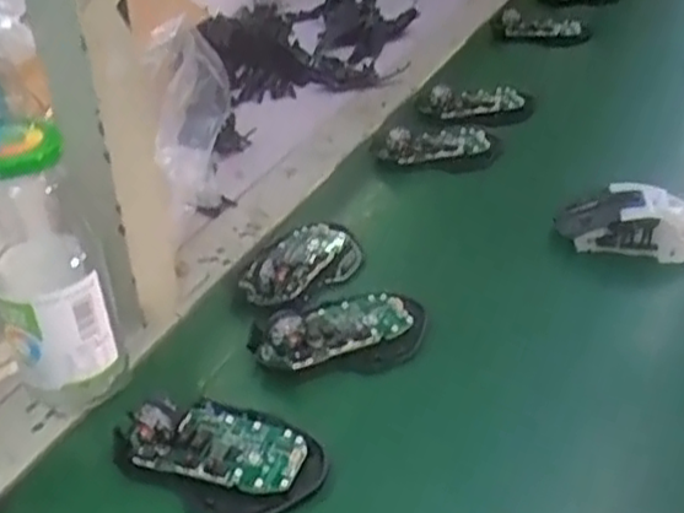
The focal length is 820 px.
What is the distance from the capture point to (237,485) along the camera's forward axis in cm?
43.4

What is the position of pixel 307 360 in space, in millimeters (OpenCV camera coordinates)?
(-21, 64, 509)

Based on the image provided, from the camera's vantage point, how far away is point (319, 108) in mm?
846

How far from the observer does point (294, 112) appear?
33.78 inches

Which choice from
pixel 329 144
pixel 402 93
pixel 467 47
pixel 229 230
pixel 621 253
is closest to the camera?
pixel 621 253

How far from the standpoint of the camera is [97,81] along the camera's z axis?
0.45m

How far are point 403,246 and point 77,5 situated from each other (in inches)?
14.12

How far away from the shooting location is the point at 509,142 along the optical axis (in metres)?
0.77

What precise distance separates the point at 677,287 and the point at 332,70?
0.46m

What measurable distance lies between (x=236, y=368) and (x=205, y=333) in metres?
0.05

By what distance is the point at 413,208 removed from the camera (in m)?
0.72

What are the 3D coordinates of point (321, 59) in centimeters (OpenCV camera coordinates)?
(-2.3, -22.1, 92.4)

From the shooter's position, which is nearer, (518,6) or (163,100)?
(163,100)

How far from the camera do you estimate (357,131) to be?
79.9 centimetres

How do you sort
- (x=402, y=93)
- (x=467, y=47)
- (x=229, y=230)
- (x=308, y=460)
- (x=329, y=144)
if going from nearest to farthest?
(x=308, y=460)
(x=229, y=230)
(x=329, y=144)
(x=402, y=93)
(x=467, y=47)

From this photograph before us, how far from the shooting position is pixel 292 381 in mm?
508

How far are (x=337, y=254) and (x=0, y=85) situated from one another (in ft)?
0.83

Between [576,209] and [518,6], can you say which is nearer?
[576,209]

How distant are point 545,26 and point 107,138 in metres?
0.69

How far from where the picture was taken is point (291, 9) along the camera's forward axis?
1084mm

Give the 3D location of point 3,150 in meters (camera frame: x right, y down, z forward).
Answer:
(-0.168, -0.053, 0.414)

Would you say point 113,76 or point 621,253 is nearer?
point 113,76
